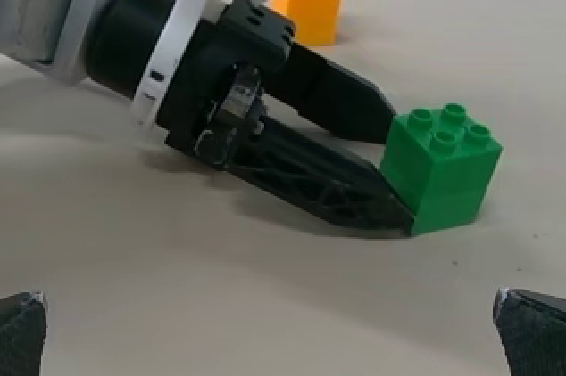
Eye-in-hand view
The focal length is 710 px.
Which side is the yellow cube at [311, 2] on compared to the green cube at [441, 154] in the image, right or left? Left.
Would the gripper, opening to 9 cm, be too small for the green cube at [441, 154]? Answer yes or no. No.
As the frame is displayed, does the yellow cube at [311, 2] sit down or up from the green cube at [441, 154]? Up.
